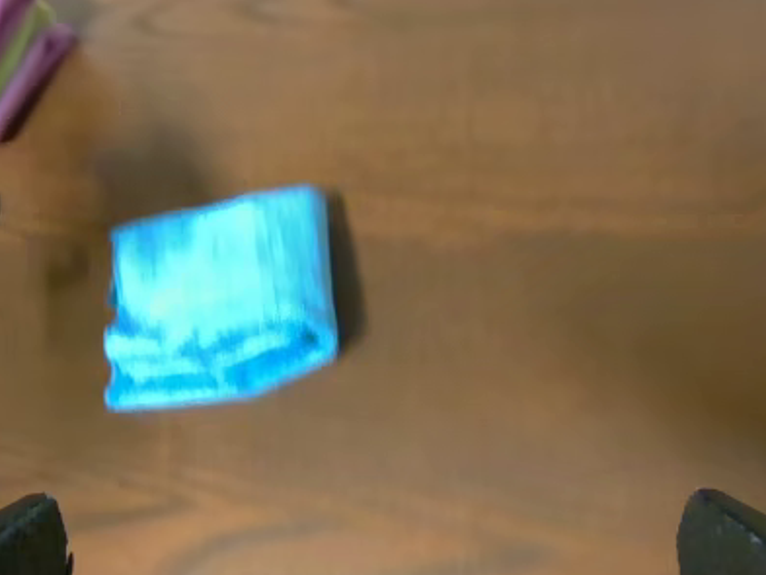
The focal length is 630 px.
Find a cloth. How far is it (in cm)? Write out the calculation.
Pixel: (223, 330)
Edges: (118, 310), (329, 285)
Span in pixels = √((329 - 118)² + (310 - 285)²) = 212 px
Physical span ≈ 13.4 cm
Distance = focal length · physical span / span in pixels = 630 · 13.4 / 212 = 39.8 cm
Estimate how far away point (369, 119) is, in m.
0.462
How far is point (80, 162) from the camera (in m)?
0.527
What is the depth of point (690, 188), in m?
0.370
